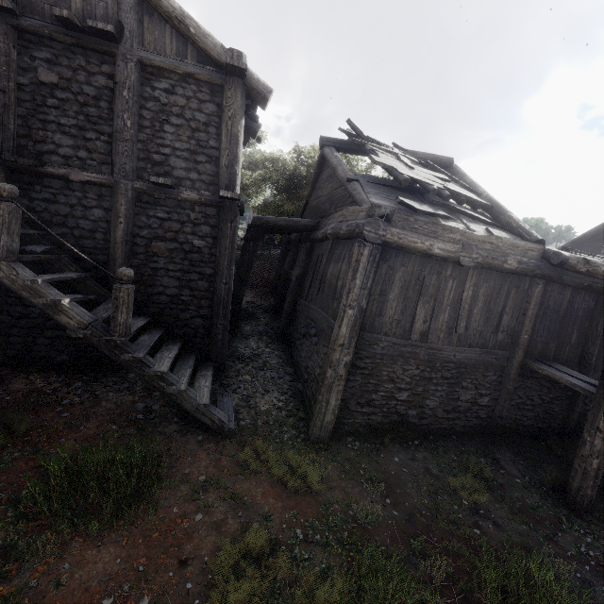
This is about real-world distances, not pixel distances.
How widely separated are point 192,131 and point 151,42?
2.02m

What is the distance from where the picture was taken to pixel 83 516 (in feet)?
14.3

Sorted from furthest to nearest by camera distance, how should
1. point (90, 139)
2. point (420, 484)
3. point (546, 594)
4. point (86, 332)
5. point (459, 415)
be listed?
point (459, 415), point (90, 139), point (420, 484), point (86, 332), point (546, 594)

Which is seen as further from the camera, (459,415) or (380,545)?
(459,415)

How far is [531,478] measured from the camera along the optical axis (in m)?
7.00

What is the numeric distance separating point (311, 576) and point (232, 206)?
24.5 feet

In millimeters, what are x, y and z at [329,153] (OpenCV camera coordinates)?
(926, -4945, 10047)

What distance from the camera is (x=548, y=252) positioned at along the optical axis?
307 inches

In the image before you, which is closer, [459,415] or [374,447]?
[374,447]

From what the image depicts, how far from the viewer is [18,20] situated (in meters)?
6.27

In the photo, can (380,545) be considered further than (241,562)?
Yes

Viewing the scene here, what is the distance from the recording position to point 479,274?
753cm

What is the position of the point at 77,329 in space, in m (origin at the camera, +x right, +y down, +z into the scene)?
(-4.13, 0.51, 5.57)

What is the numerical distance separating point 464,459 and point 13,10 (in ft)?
44.4

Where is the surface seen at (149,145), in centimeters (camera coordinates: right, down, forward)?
(-366, -376, 726)

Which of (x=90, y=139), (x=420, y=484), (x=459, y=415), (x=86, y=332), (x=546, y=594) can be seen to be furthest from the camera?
(x=459, y=415)

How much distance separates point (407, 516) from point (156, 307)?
7.29 meters

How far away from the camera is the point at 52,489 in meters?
4.63

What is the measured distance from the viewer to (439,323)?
7.41 m

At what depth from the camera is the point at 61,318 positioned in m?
5.47

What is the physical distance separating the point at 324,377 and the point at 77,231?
6.76 metres

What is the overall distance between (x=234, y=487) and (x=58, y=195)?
24.5 feet

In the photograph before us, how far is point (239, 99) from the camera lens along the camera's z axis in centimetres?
748
